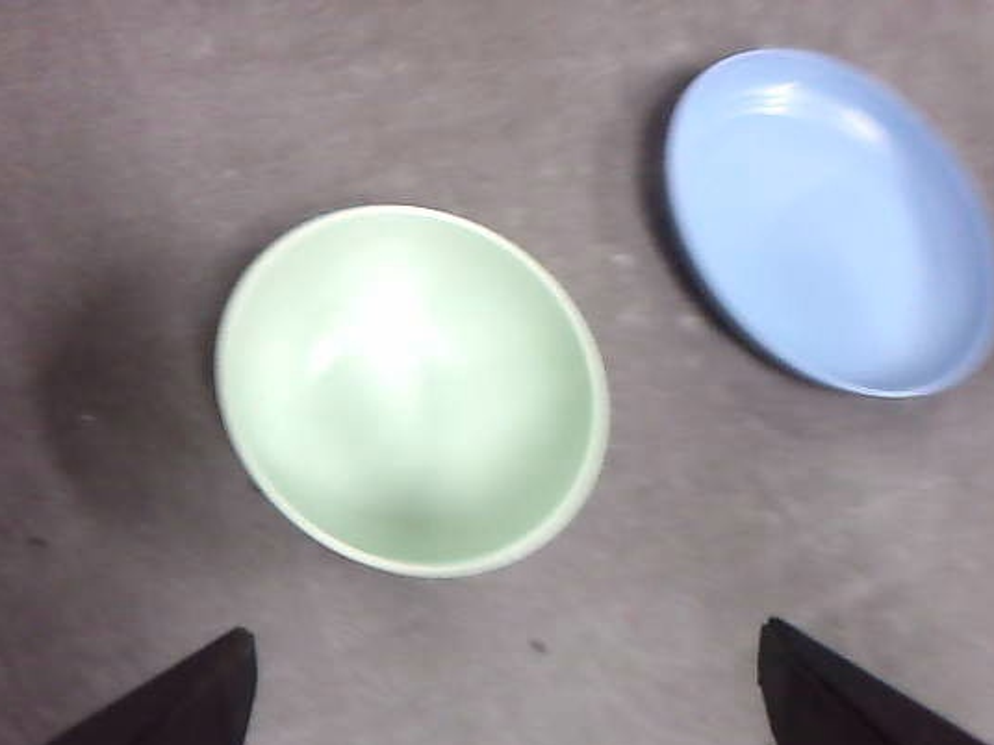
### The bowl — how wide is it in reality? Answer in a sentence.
I'd estimate 5.6 in.

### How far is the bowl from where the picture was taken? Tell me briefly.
Roughly 13.7 in.

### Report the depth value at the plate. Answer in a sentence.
The camera is 18.1 in from the plate.

